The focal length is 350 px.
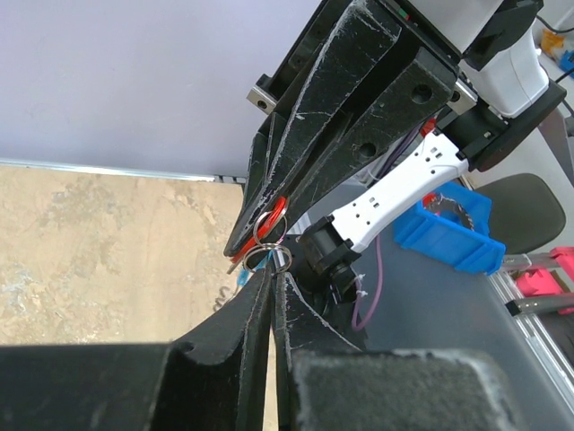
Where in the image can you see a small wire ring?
(267, 259)

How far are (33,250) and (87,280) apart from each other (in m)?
0.089

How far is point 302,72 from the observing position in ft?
0.539

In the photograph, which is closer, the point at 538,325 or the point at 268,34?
the point at 268,34

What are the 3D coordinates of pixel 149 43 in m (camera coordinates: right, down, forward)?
(-0.218, -0.265, 0.526)

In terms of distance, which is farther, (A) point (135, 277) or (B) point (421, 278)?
(B) point (421, 278)

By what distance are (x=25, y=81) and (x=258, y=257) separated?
578mm

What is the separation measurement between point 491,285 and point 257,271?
2.717 ft

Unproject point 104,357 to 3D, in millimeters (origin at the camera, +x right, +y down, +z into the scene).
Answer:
(-18, 13, 33)

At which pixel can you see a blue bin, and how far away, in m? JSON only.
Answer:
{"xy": [453, 225], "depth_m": 0.694}

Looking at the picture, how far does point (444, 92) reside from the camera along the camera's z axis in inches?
5.42

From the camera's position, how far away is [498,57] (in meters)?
0.314

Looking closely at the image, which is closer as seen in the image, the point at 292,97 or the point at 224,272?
the point at 292,97

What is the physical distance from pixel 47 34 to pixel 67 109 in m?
0.120

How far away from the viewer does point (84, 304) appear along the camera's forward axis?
1.552 feet

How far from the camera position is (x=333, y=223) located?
1.700ft

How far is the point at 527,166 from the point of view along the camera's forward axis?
1585 mm

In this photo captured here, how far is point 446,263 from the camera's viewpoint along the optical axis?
786 mm

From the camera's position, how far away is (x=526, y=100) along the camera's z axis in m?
0.384
